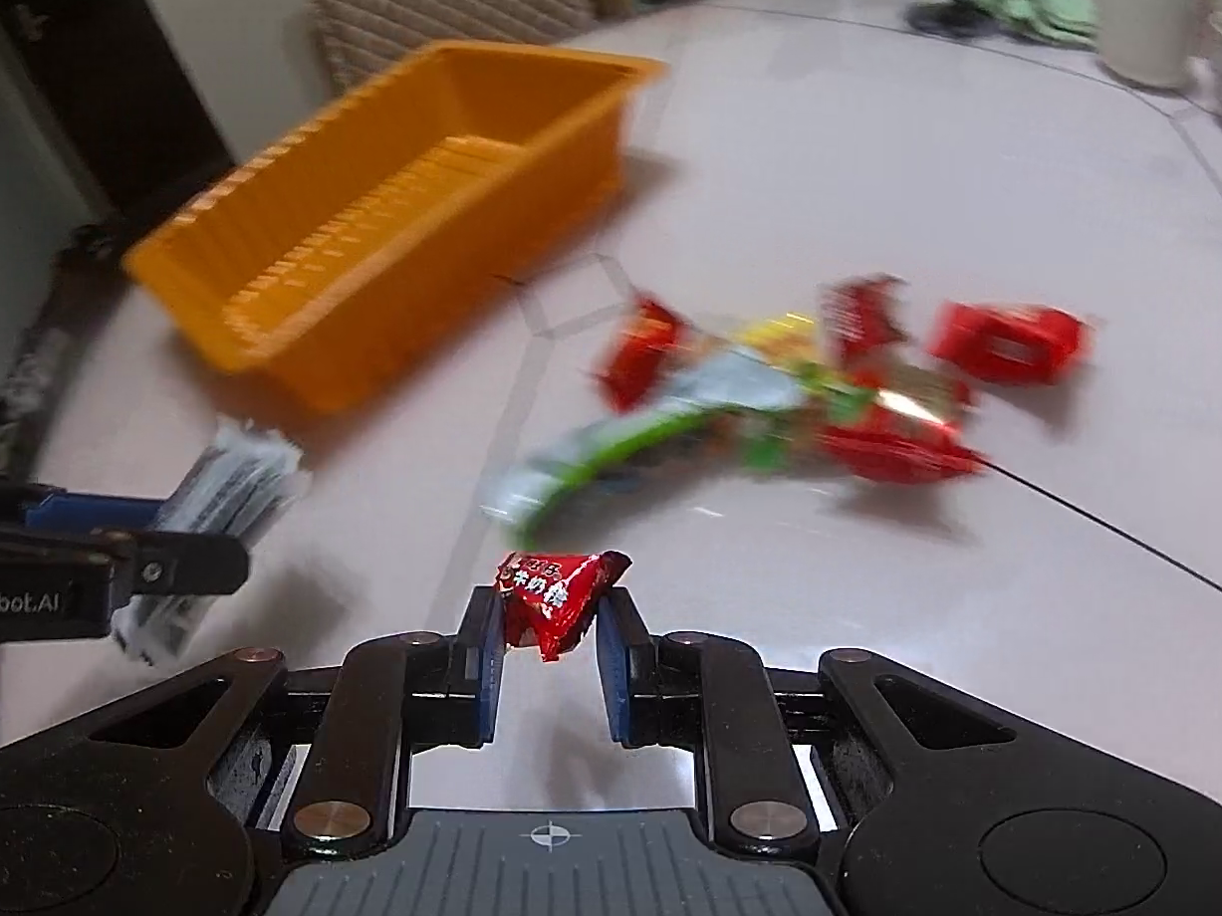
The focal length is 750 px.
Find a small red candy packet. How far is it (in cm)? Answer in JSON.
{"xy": [557, 595], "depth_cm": 13.9}
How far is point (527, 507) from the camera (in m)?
0.258
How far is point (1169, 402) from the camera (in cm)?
22.3
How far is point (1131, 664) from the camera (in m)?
0.173
